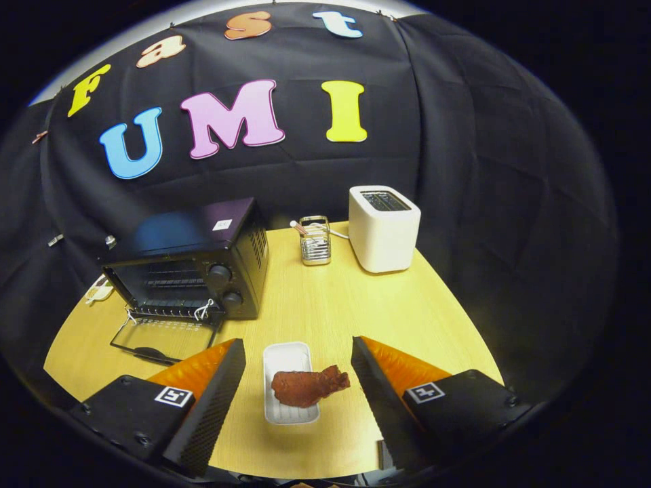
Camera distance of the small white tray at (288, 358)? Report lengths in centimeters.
Maybe 29.0cm.

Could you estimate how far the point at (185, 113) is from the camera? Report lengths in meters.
Depth: 0.557m.

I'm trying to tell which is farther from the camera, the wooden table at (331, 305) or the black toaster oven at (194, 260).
The wooden table is farther.

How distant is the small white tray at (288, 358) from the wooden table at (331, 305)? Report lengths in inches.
I get 6.2in.

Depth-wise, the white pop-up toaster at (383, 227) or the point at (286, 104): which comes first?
The white pop-up toaster at (383, 227).

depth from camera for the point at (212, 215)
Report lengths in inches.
Approximately 16.0in.

